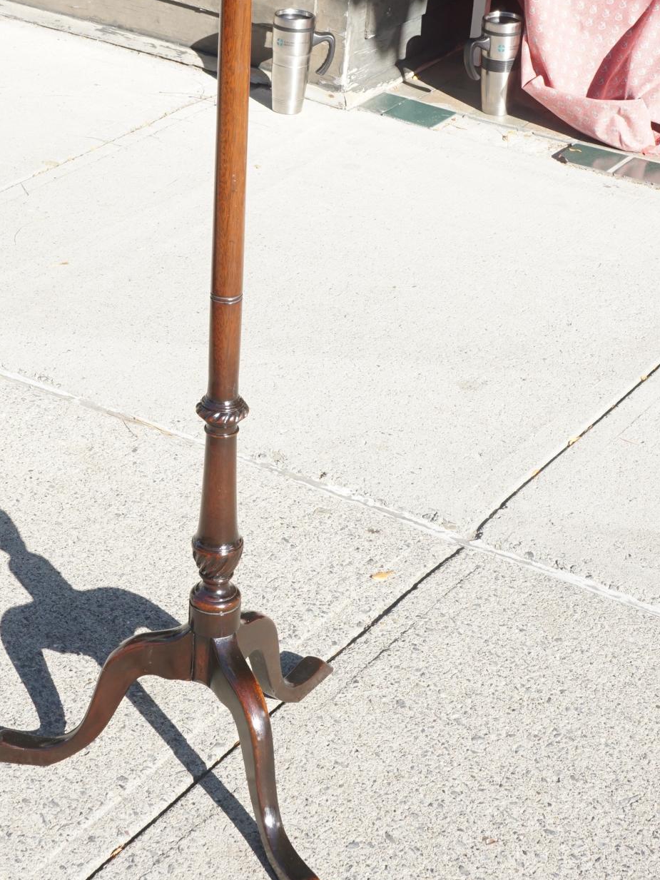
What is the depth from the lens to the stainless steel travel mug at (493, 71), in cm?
544.1
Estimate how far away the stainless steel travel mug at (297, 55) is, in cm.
536.3
